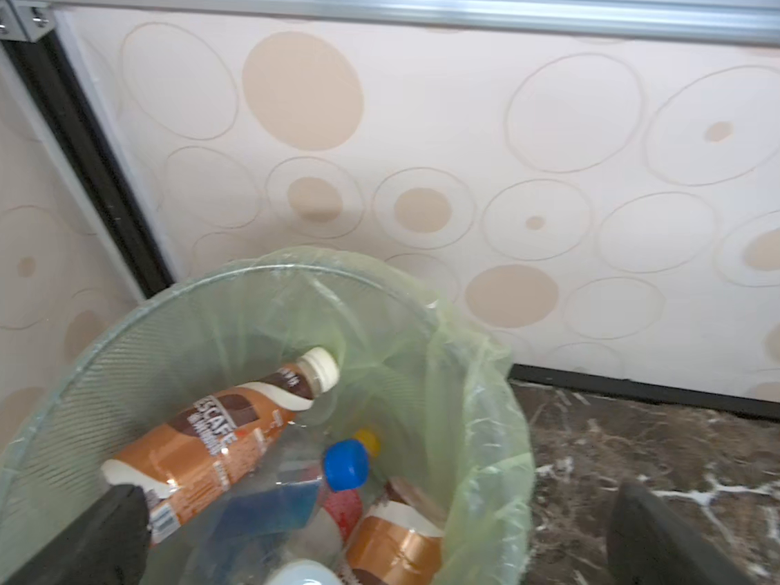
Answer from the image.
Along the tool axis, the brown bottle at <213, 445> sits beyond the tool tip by 152 millimeters.
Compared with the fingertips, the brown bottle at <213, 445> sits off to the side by 104 millimeters to the left.
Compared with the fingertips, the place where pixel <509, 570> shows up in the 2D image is lower.
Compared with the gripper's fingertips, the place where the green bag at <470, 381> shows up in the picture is higher.
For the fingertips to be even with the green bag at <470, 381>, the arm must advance 133 millimeters.
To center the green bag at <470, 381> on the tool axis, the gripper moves 52 millimeters to the right and 87 millimeters down.
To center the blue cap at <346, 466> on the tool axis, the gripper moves 21 millimeters to the left and 198 millimeters down.
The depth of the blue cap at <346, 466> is 339 millimeters.
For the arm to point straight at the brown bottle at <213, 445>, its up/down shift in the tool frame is 153 millimeters down.
